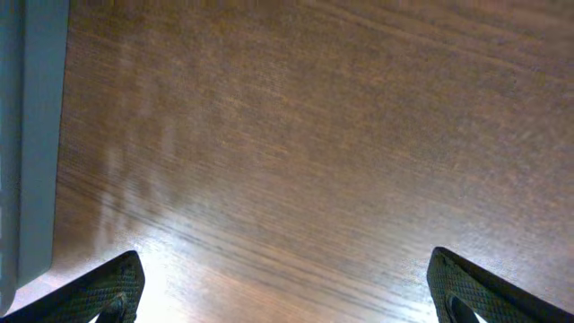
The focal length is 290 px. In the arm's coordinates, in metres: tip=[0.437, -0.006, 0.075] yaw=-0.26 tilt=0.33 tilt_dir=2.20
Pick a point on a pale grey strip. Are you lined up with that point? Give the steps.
Pale grey strip: pixel (26, 135)
Spot straight below the gripper: (322, 187)
Error right in the picture ≈ -0.185 m
Error up in the picture ≈ 0.027 m
Picture right, in the arm's axes = (cos(yaw), sin(yaw)) = (cos(-0.26), sin(-0.26)) = (0.966, -0.257)
Picture up, in the arm's axes = (-sin(yaw), cos(yaw)) = (0.257, 0.966)
Move = error right × picture right + error up × picture up = -0.185 × (0.966, -0.257) + 0.027 × (0.257, 0.966) = (-0.172, 0.074) m
Target = tip + move = (0.437, -0.006) + (-0.172, 0.074) = (0.265, 0.068) m
Length of the move = √((-0.172)² + 0.074²) = 0.187 m
Lined up (within 0.02 m)? 0.187 ≥ 0.02, so no
